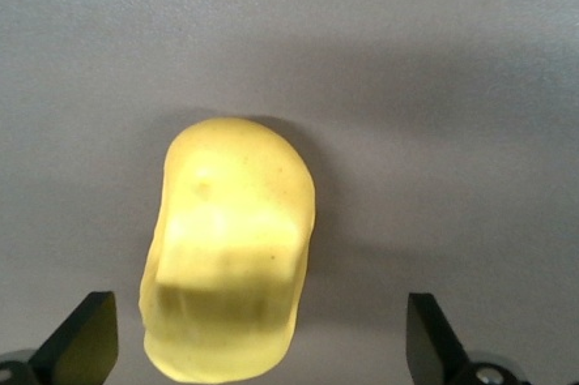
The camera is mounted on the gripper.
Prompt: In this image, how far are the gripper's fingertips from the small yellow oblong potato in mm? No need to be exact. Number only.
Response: 28

